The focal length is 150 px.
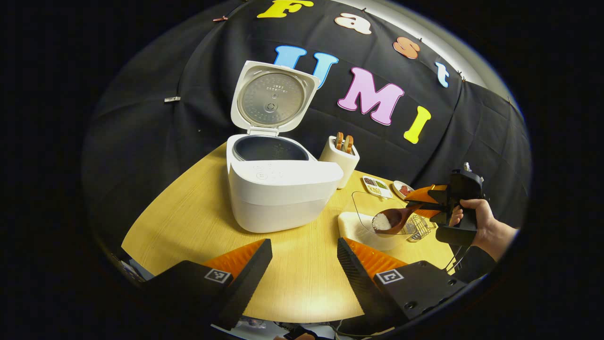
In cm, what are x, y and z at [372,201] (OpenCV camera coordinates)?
(22.8, 10.5, 44.9)

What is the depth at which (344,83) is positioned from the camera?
623 millimetres

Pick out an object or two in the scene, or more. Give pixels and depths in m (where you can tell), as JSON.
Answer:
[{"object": "white toaster", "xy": [339, 158], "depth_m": 0.518}, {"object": "white rice cooker", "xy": [278, 189], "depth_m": 0.237}, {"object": "wooden spoon", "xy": [393, 218]}, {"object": "clear rice container", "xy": [365, 231]}]

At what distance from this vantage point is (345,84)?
0.628 meters

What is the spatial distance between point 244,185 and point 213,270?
165 mm

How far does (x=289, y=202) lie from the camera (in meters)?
0.271

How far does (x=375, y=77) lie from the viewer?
580 mm

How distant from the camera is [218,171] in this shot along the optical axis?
0.482 m

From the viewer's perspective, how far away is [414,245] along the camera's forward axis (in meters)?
0.387

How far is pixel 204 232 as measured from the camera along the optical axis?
27.3 centimetres

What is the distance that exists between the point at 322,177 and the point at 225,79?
0.749 m

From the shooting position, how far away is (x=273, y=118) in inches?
17.84

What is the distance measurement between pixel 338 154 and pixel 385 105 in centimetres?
51.6

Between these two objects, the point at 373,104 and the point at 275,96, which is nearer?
the point at 275,96

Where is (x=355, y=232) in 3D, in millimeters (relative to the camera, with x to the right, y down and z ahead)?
(141, 182, 360)

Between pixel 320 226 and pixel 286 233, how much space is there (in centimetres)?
10.5

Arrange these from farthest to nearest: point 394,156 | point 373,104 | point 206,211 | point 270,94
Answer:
point 394,156 → point 373,104 → point 270,94 → point 206,211

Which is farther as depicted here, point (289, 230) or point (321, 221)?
point (321, 221)
